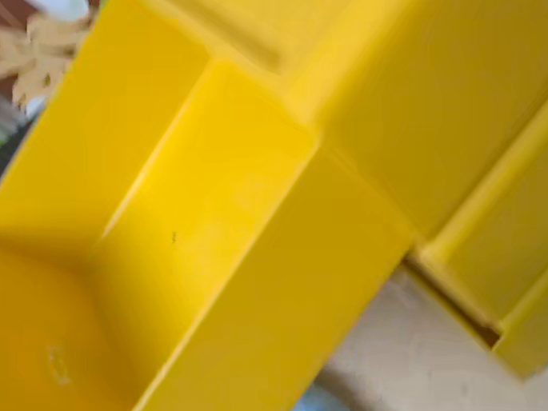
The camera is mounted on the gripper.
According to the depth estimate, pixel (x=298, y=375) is 0.17 m from the camera.
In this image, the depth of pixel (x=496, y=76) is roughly 0.15 m.
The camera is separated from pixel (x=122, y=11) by 0.28 m.
